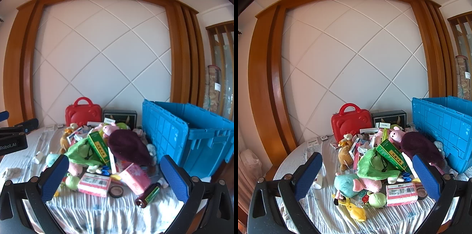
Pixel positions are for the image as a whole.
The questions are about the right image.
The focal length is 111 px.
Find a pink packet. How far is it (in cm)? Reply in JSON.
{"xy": [401, 195], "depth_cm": 32.4}
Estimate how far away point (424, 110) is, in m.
0.596
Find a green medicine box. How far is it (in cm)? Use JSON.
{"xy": [392, 155], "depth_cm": 44.6}
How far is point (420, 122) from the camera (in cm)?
67.4
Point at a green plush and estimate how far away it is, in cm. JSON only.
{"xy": [376, 167], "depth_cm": 43.4}
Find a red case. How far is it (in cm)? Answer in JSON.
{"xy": [351, 123], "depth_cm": 77.4}
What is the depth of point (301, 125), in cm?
95.2
